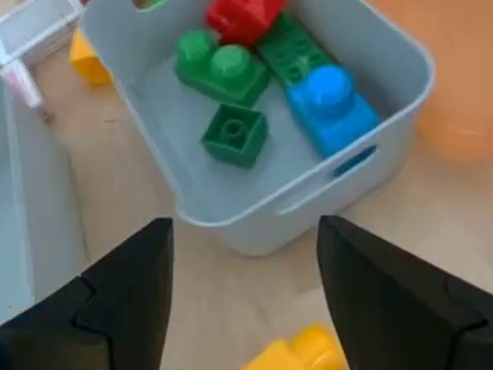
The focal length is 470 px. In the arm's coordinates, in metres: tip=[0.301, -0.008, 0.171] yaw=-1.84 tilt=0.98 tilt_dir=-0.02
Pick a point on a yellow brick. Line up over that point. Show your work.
Yellow brick: pixel (284, 369)
Spot straight below the gripper: (325, 347)
Error right in the image: about -0.019 m
Error up in the image: about -0.009 m
Image right, in the arm's axes = (cos(yaw), sin(yaw)) = (cos(-1.84), sin(-1.84)) = (-0.266, -0.964)
Image up, in the arm's axes = (-sin(yaw), cos(yaw)) = (0.964, -0.266)
Move = error right * image right + error up * image up = -0.019 * (-0.266, -0.964) + (-0.009) * (0.964, -0.266) = (-0.004, 0.021) m
Target = tip + move = (0.301, -0.008) + (-0.004, 0.021) = (0.297, 0.013) m
Length of the move = sqrt((-0.004)^2 + 0.021^2) = 0.021 m
Lined up before moving (within 0.02 m)? 0.021 >= 0.02, so no
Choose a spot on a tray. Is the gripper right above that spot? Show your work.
Tray: pixel (379, 51)
Spot straight below the gripper: (325, 347)
Error right in the image: about 0.054 m
Error up in the image: about 0.136 m
Image right, in the arm's axes = (cos(yaw), sin(yaw)) = (cos(-1.84), sin(-1.84)) = (-0.266, -0.964)
Image up, in the arm's axes = (-sin(yaw), cos(yaw)) = (0.964, -0.266)
Move = error right * image right + error up * image up = 0.054 * (-0.266, -0.964) + 0.136 * (0.964, -0.266) = (0.117, -0.088) m
Target = tip + move = (0.301, -0.008) + (0.117, -0.088) = (0.418, -0.096) m
Length of the move = sqrt(0.117^2 + (-0.088)^2) = 0.146 m
Lined up (within 0.02 m)? 0.146 >= 0.02, so no
